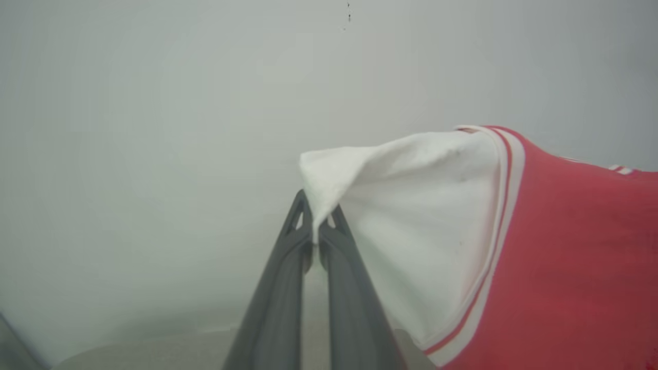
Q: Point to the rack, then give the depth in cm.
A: Not in the image
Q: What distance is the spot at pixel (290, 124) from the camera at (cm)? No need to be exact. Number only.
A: 41
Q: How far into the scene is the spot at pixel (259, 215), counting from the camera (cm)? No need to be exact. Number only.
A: 44
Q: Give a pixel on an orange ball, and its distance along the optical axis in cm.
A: Can't see any orange ball
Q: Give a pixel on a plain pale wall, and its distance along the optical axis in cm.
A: (154, 103), 36 cm
